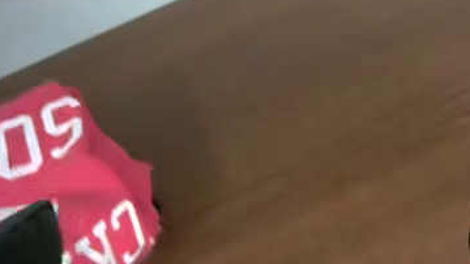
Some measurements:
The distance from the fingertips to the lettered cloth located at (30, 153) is 27cm.
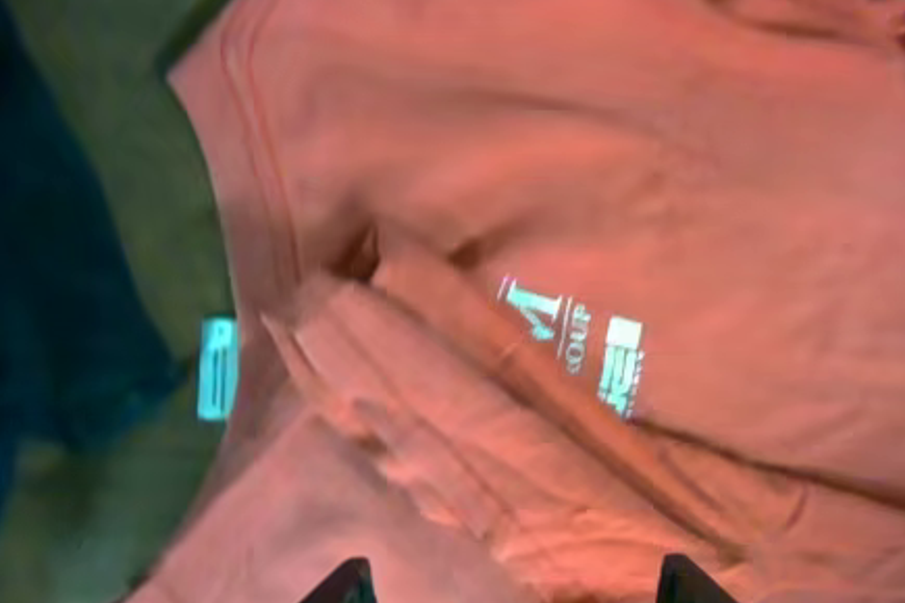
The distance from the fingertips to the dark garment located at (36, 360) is 17cm.
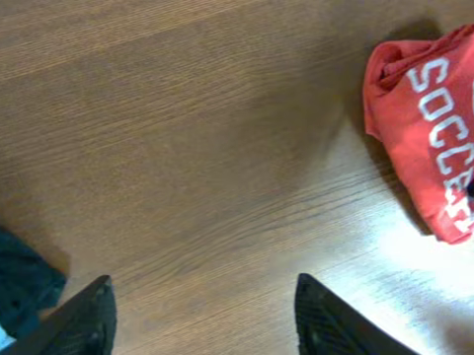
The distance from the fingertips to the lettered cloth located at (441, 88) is 40cm.
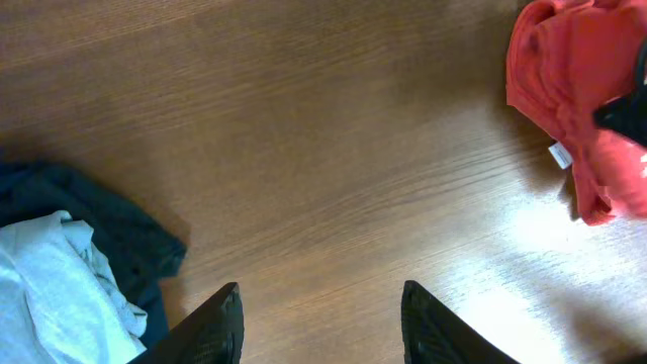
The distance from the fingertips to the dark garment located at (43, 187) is 30cm.
